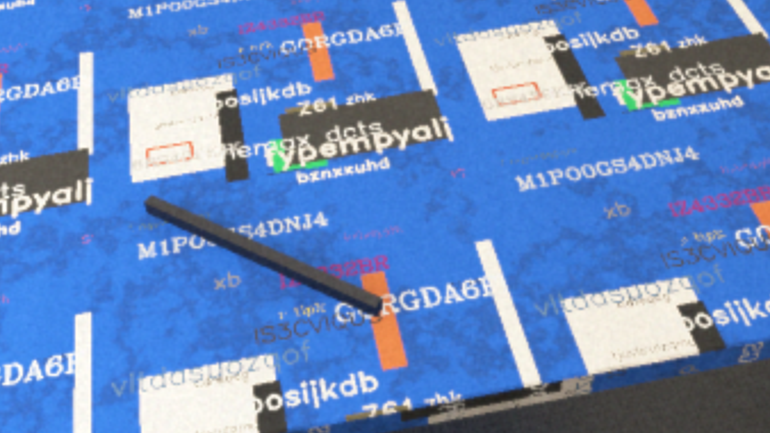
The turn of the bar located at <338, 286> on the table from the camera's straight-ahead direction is 58°.
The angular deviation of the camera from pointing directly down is 40°.
